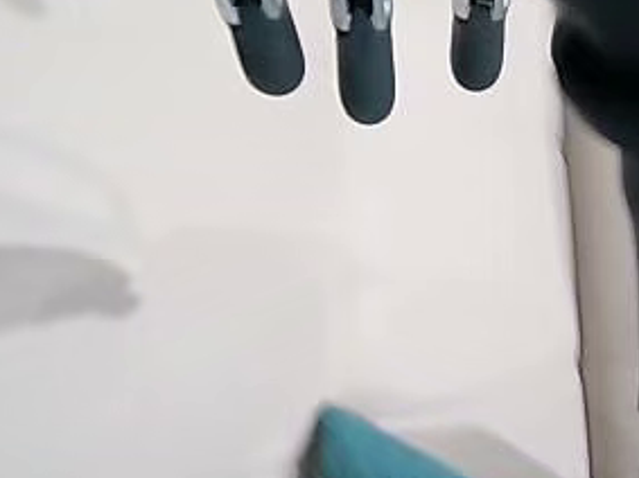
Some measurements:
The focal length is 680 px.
Q: Depth of point (583, 116) from the viewer? Use a full sentence.
A: Looking through the camera, point (583, 116) is about 5.9 cm away.
Q: What distance is point (613, 52) from the camera at? Use a full sentence.
A: From the lens, point (613, 52) is about 5.3 cm away.
Q: Point (583, 116) and point (152, 251): distance? Use a full sentence.
A: As the crow flies, point (583, 116) to point (152, 251) is 19.0 cm.
Q: Depth ordering question: point (624, 186) in front of point (249, 406) relative to the camera? True or false?
A: True
